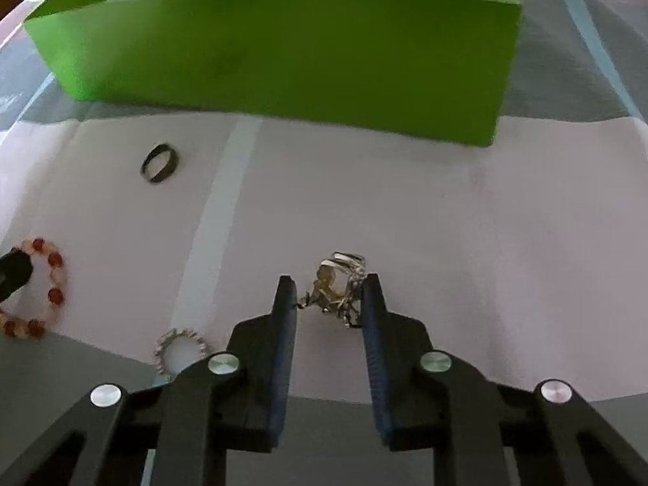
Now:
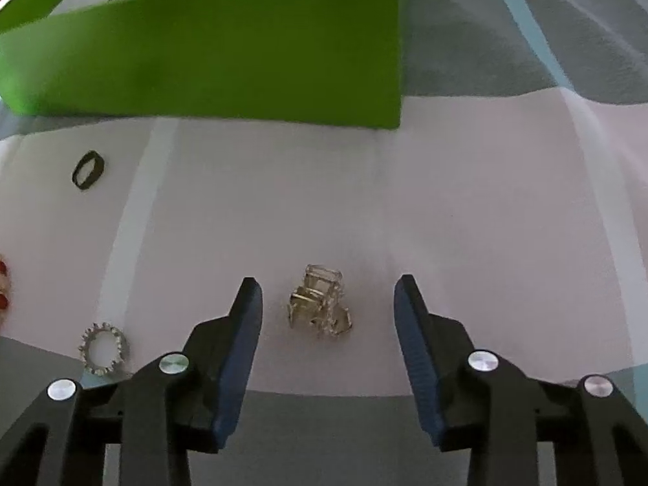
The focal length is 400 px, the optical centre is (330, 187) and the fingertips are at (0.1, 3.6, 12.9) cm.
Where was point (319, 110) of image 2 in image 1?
[416, 122]
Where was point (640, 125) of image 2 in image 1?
out of view
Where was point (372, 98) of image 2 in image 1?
[471, 115]
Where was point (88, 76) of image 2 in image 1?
[156, 65]
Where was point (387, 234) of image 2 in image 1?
[486, 249]
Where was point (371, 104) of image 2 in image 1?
[469, 120]
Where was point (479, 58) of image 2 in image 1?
[559, 81]
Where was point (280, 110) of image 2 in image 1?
[375, 118]
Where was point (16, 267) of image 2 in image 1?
[73, 260]
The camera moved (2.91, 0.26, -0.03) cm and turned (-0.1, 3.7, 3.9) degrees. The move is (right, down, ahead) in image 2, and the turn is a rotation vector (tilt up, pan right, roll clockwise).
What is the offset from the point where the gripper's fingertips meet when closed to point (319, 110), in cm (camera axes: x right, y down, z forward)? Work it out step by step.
Match in image 1: (416, 122)
Lens distortion: small
Without the rotation = (416, 122) rotated by (0.1, -3.7, -3.9) degrees = (385, 117)
Shift in x = 385 − 319 = 66 px
Pixels from centre = 385 − 330 = 55 px
Depth = (focal length × move right − pixels from centre × move ahead) ÷ shift = (400 × 2.91 − 55 × (-0.03)) ÷ 66 = (1164 − (-1.65)) ÷ 66 = 1165.65 ÷ 66 = 17.7 cm
Right of the camera = (x − centre x) × depth ÷ focal length = (319 − 330) × 17.7 ÷ 400 = -0.5 cm
Down from the camera = (y − centre y) × depth ÷ focal length = (110 − 187) × 17.7 ÷ 400 = -3.4 cm
Offset = (right, down, depth) − fingertips = (-0.5, -3.4, 17.7) − (0.1, 3.6, 12.9) = (-0.6, -7.0, 4.8) cm
Between the fingers? no
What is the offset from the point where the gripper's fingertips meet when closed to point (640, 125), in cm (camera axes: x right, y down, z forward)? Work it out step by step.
Match in image 1: out of view, so can't triangulate
Estimated depth ≈ 15.9 cm
Right of the camera ≈ 16.1 cm
Down from the camera ≈ -3.2 cm
Offset = (right, down, depth) − fingertips = (16.1, -3.2, 15.9) − (0.1, 3.6, 12.9) = (16.0, -6.8, 3.0) cm
Between the fingers? no
